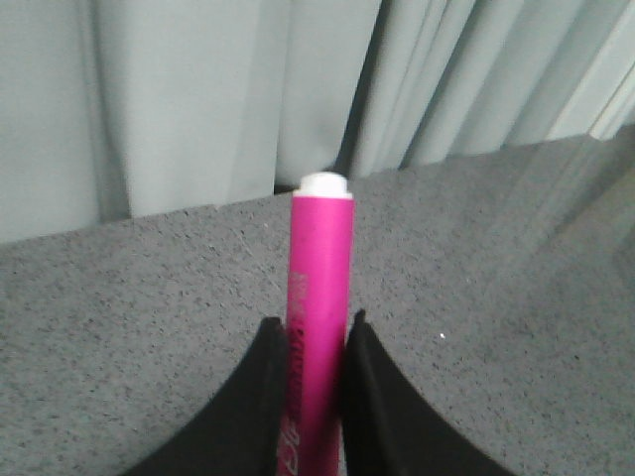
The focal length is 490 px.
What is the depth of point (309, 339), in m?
0.101
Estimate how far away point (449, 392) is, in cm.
32.0
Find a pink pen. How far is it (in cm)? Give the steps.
Location: (322, 207)
Endpoints: (287, 323), (345, 326)
Apparent size = √((345 - 287)² + (326 - 323)²) = 58 px
True size ≈ 1.3 cm
Depth = focal length · true size / apparent size = 490 · 1.3 / 58 = 11.0 cm
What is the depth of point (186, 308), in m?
0.316
